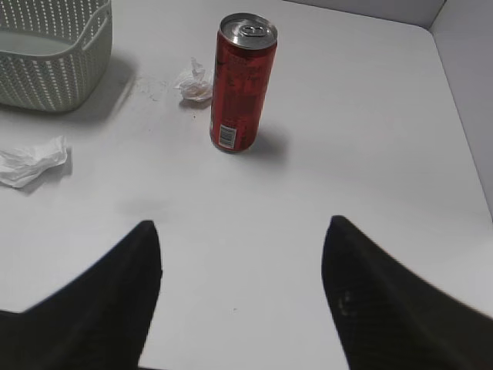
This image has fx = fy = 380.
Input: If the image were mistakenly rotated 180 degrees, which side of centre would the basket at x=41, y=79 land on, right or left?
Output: right
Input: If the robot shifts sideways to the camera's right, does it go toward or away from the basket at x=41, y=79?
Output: away from
